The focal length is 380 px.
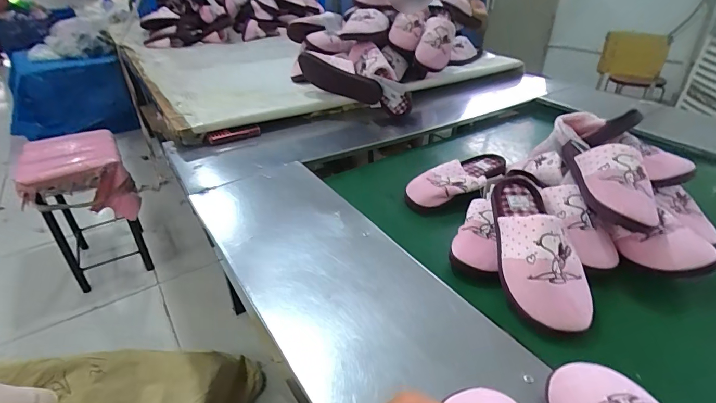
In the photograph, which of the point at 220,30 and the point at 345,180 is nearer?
the point at 345,180

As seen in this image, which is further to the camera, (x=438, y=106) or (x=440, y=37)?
(x=438, y=106)

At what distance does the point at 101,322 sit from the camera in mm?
1423

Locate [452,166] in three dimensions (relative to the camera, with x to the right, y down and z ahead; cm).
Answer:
(20.0, -7.4, 80.6)

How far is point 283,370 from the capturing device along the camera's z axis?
3.988 ft

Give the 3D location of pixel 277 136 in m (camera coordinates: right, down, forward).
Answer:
(-0.212, -0.171, 1.010)

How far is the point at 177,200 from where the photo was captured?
1.98 m

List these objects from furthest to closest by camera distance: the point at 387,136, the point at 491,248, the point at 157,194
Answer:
the point at 157,194
the point at 387,136
the point at 491,248

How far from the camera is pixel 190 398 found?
886mm

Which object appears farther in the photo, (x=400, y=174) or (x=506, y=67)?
(x=506, y=67)

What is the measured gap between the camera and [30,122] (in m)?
2.24

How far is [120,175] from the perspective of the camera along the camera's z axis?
1.34 m

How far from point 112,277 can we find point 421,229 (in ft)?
4.60

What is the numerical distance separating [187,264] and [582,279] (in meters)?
1.50

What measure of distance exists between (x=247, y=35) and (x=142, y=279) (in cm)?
124.8

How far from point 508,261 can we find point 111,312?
1.50m

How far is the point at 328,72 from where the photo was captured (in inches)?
41.87

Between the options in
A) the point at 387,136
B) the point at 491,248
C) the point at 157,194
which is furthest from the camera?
the point at 157,194

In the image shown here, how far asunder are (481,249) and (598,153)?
0.790 ft

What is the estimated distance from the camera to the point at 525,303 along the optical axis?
1.607 ft

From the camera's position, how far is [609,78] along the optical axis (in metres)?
2.13

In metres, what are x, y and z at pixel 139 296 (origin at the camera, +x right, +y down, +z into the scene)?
(-0.845, 0.368, 1.482)

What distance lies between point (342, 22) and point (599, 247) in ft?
3.08
